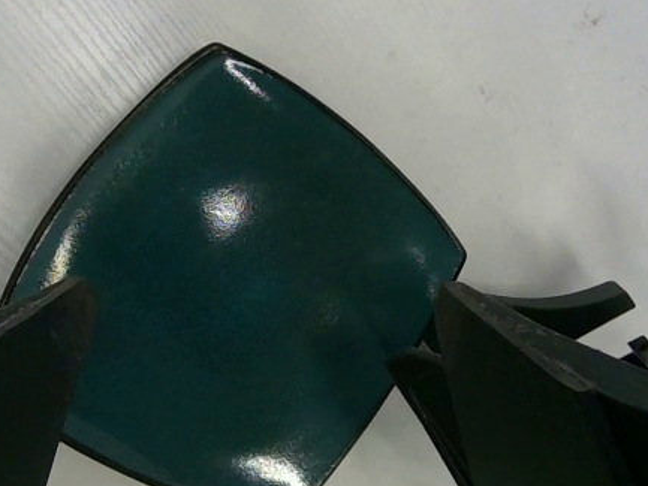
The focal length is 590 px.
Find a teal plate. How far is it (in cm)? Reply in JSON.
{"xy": [256, 251], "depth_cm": 26.3}
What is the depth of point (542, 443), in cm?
9.2
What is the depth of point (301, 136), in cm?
26.1
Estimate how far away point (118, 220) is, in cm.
23.8
